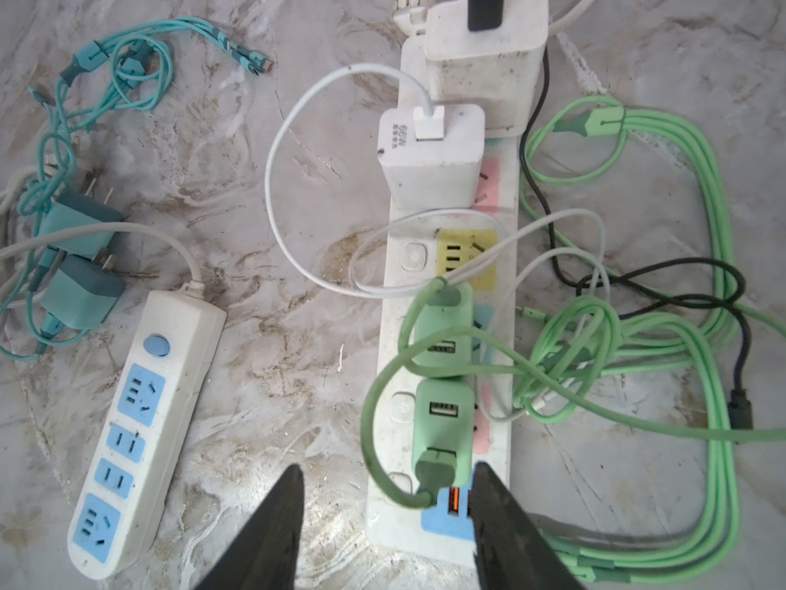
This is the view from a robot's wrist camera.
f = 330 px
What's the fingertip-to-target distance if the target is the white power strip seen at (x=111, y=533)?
Approximately 25.0 centimetres.
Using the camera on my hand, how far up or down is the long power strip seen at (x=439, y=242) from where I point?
Up: 2.4 centimetres.
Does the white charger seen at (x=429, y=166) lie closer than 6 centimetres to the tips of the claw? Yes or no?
No.
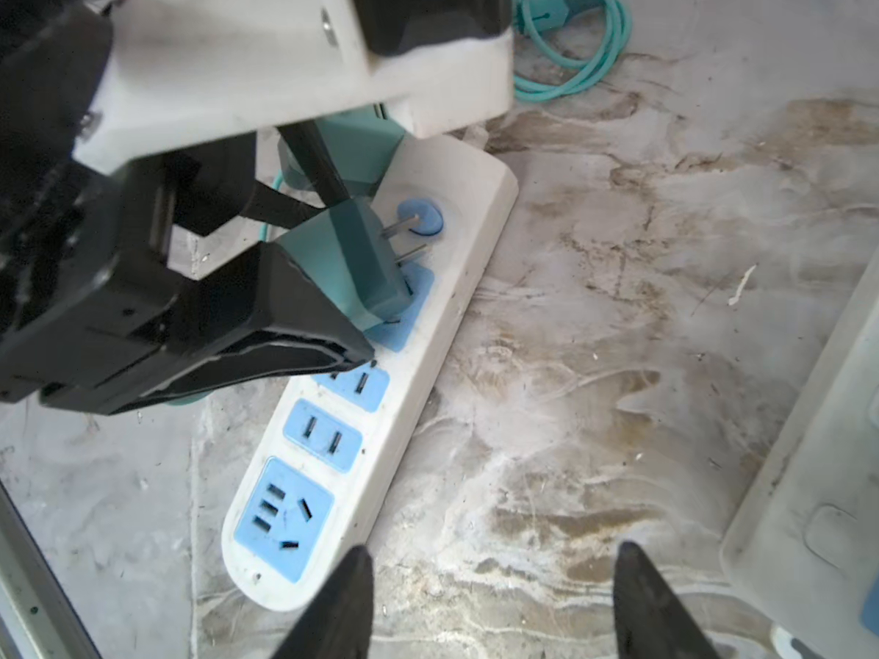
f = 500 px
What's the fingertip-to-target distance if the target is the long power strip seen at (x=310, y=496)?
Approximately 12.5 centimetres.
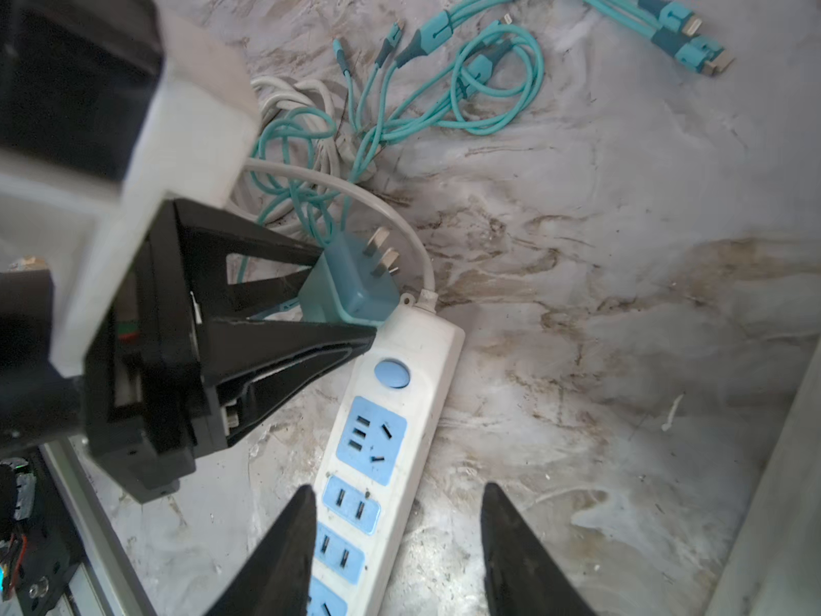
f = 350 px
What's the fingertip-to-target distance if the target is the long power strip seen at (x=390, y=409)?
Approximately 8.8 centimetres.
